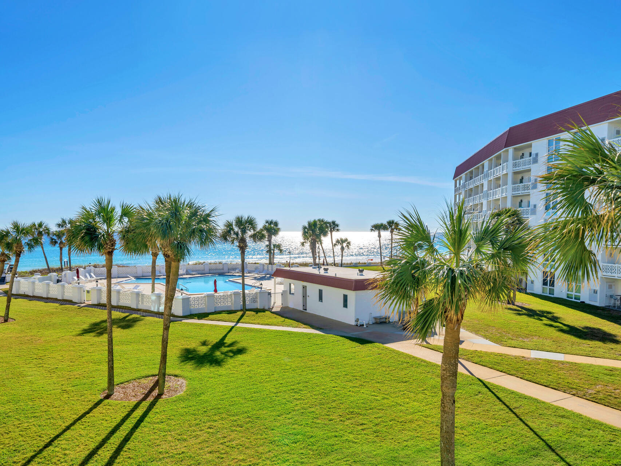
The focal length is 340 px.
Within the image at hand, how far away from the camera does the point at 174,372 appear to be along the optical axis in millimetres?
12469

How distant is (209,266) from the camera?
4822 centimetres

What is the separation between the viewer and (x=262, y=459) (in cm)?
766

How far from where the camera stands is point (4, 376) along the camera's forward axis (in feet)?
38.2

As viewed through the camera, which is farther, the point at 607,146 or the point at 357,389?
the point at 357,389

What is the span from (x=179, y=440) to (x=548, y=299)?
32.9m

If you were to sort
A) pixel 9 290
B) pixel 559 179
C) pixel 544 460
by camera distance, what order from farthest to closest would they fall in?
pixel 9 290
pixel 544 460
pixel 559 179

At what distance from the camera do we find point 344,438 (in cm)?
852

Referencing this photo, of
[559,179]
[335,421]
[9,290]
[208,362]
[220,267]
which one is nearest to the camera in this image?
[559,179]

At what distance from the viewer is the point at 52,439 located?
8188 mm

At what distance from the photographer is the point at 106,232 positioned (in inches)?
414

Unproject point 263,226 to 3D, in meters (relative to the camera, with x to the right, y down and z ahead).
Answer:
(-6.41, -0.87, 47.25)

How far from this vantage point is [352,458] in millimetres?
7742

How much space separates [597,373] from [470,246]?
11146mm

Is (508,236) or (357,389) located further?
(357,389)

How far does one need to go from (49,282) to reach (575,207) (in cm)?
3254

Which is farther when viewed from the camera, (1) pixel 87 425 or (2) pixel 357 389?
(2) pixel 357 389

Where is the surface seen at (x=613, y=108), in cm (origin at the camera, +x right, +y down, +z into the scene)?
(2254, -926, 2562)

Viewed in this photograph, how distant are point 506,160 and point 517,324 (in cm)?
2306

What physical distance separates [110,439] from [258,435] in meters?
3.51

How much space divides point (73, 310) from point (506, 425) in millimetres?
24036

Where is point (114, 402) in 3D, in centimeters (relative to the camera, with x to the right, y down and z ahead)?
(-572, 495, 1008)

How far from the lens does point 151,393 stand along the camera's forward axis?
10797 mm
